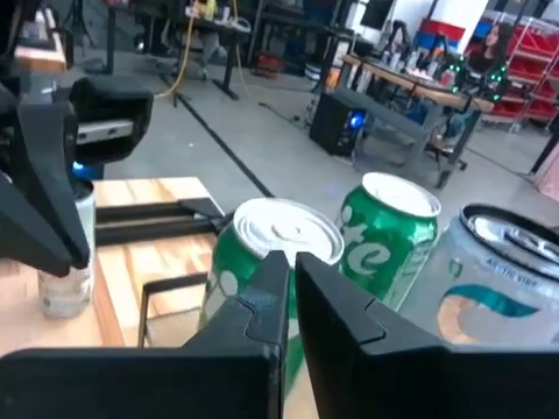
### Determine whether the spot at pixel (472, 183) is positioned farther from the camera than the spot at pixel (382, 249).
yes

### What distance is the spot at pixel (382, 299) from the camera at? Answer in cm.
25.9 cm

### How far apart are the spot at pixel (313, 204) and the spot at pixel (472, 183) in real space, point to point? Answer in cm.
195.4 cm

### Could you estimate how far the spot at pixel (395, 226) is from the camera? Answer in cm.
23.6 cm

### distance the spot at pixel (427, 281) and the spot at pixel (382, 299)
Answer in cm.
9.4 cm

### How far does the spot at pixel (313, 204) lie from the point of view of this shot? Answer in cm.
259.3 cm

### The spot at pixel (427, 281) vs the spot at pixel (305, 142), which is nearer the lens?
the spot at pixel (427, 281)

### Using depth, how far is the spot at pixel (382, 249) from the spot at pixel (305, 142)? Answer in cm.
346.4 cm

